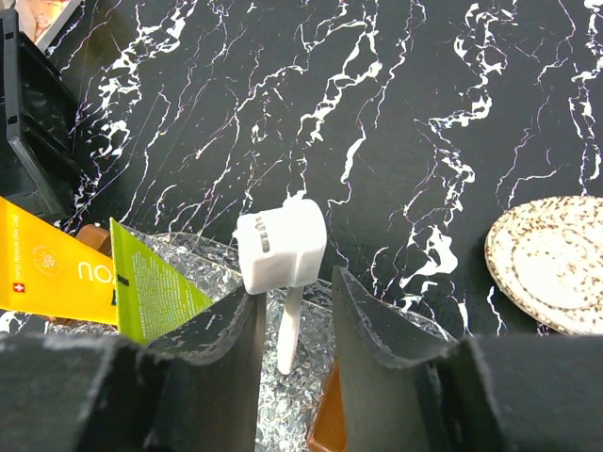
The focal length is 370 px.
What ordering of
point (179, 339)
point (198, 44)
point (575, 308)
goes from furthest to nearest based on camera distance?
point (198, 44) → point (575, 308) → point (179, 339)

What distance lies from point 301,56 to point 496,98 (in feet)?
0.627

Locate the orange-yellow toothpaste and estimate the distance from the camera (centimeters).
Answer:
[47, 273], 14.4 centimeters

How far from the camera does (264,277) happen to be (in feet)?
0.373

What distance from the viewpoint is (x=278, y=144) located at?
33.4cm

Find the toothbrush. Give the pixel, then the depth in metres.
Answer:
(281,247), 0.109 metres

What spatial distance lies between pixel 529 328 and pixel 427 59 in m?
0.260

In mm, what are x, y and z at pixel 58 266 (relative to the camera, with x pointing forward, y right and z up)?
(152, -102, -15)

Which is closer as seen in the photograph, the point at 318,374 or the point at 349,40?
the point at 318,374

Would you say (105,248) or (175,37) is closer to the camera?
(105,248)

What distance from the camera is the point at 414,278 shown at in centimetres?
28.1

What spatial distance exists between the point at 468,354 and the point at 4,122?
45.1 centimetres

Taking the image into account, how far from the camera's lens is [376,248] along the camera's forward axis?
0.957ft

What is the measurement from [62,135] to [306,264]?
33.0cm

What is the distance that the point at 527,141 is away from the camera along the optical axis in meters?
0.318

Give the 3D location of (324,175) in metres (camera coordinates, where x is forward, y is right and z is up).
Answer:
(0.319, 0.017, 0.047)

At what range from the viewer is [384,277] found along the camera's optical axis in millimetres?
283

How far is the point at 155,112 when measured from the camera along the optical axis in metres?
0.358

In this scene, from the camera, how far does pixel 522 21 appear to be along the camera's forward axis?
0.370 meters
